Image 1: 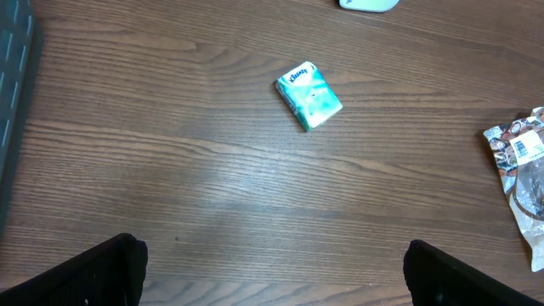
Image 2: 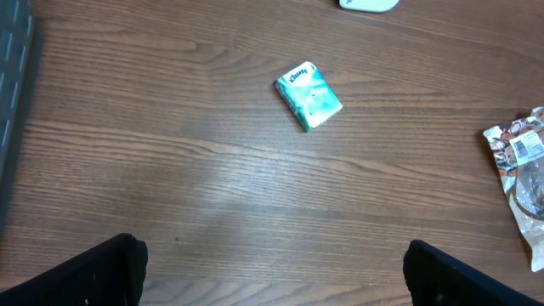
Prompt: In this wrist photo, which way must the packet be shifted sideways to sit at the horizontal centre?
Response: Left

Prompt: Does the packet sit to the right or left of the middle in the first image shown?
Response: Right

